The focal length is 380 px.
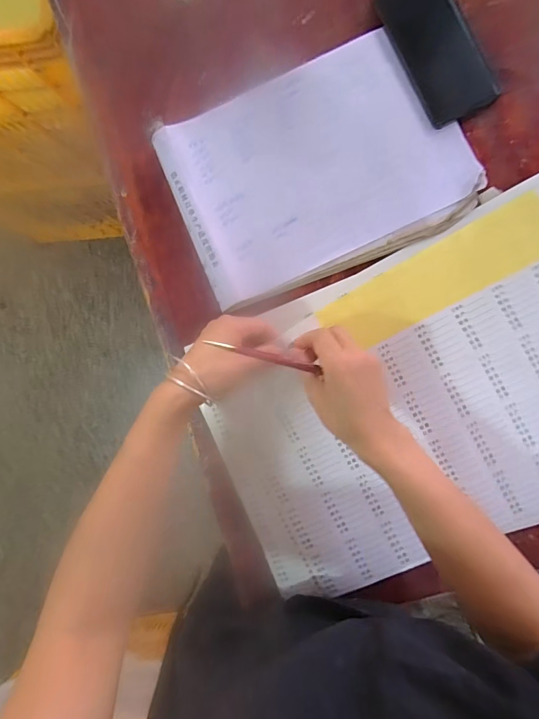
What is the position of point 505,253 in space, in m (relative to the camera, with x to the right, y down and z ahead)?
(0.256, -0.115, 0.416)

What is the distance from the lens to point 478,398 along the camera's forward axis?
423mm

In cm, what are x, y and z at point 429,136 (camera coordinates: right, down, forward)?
(17.3, -24.1, 41.4)

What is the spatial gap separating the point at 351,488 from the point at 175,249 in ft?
1.153

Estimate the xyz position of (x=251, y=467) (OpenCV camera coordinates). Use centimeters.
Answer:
(-2.1, 12.7, 44.8)

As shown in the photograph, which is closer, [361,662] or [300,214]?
[361,662]

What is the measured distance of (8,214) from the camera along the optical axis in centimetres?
127.4

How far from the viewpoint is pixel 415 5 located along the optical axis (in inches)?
16.44

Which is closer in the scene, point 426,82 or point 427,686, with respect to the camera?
point 427,686

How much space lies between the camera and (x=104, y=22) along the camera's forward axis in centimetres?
46.4

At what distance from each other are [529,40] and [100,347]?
1.360 metres

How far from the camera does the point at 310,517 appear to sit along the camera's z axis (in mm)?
445

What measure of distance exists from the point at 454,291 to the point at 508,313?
0.205 feet

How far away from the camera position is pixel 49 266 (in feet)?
4.552

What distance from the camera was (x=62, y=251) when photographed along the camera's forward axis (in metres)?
1.368

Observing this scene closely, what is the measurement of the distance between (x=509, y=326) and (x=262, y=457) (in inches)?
12.13

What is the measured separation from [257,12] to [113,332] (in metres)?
1.149

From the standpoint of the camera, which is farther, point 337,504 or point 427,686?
point 337,504

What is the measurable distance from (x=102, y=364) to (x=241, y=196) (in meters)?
1.156

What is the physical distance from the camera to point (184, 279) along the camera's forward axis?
1.522 ft

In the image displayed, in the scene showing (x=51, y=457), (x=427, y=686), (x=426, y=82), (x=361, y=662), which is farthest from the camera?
(x=51, y=457)

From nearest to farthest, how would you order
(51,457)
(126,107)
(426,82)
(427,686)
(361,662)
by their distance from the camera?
(427,686) → (361,662) → (426,82) → (126,107) → (51,457)

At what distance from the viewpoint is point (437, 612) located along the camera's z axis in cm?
46.4
